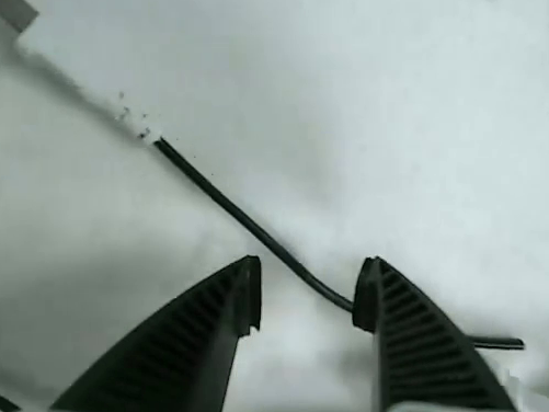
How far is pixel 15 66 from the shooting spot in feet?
0.463

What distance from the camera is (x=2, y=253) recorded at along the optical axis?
0.488 feet

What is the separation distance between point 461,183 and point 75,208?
115 millimetres

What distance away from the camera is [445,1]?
0.460 feet

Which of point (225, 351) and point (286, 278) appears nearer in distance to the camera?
point (225, 351)

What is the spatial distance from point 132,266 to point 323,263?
5.8 centimetres

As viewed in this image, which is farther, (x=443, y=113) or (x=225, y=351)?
(x=443, y=113)

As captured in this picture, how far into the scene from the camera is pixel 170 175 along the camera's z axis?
146 mm

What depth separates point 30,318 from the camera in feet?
0.497

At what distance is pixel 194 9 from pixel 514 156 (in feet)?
0.336

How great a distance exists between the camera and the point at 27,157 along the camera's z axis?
0.475ft

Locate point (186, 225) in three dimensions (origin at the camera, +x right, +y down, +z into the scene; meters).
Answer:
(-0.026, 0.006, 0.148)

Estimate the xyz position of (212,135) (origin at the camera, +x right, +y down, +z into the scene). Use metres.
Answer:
(-0.018, -0.021, 0.145)

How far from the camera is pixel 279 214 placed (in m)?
0.148

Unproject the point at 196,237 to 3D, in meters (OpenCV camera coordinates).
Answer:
(-0.023, 0.009, 0.149)

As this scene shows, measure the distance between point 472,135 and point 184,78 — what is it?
0.086 meters

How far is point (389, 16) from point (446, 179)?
0.050 meters

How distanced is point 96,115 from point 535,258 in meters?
0.139

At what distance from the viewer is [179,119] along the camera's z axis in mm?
144

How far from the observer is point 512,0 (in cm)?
14.0

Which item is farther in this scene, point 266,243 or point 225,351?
point 266,243
